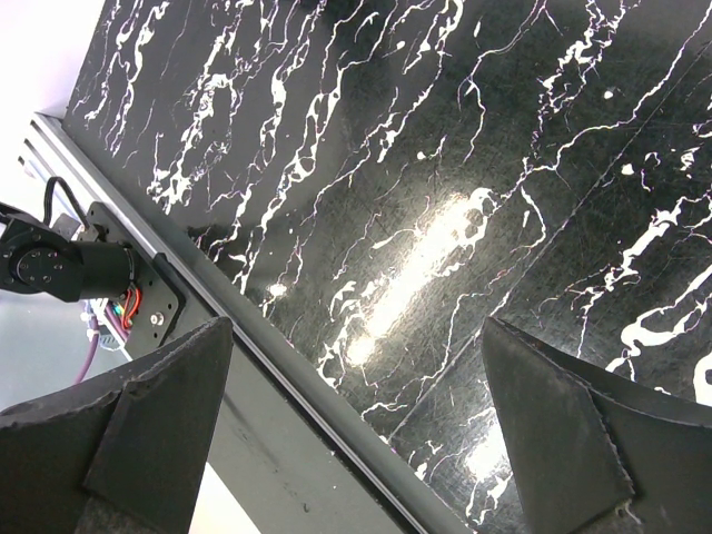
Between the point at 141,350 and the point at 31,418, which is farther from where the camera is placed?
the point at 141,350

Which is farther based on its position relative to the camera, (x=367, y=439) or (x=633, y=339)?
(x=367, y=439)

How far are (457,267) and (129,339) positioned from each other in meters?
0.388

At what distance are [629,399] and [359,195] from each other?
29.2 cm

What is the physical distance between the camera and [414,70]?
33.0 cm

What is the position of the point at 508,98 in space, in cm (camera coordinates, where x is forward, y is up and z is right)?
(29.6, 11.9, 10.2)

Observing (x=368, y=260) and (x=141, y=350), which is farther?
(x=141, y=350)

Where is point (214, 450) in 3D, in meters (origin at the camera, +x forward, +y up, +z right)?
(0.430, -0.177, -0.145)

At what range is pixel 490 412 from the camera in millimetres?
303

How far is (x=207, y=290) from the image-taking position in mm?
447

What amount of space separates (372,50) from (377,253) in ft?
0.533

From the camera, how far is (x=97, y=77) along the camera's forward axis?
1.753 ft

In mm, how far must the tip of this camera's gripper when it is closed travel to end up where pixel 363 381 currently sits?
214

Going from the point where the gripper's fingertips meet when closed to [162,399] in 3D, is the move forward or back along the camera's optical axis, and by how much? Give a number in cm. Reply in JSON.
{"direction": "back", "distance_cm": 5.0}

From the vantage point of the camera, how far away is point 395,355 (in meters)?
0.339

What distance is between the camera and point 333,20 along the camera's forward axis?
36.6cm

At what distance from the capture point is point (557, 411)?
92 millimetres

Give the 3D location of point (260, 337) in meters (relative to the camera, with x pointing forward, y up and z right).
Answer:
(0.411, -0.062, -0.094)

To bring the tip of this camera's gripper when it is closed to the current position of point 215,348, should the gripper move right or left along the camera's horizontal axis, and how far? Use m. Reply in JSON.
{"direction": "left", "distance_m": 0.043}

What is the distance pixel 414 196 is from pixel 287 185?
123 millimetres

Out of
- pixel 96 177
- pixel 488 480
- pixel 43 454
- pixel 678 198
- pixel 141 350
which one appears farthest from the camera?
pixel 96 177

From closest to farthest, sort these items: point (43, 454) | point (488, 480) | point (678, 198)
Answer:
point (43, 454) < point (678, 198) < point (488, 480)

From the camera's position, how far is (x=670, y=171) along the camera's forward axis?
0.252 m

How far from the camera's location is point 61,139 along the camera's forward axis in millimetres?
577

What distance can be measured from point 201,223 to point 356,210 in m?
0.182

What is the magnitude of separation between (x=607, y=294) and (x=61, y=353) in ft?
2.085

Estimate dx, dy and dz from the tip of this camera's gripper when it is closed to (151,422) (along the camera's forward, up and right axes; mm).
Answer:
(-55, -13, -44)
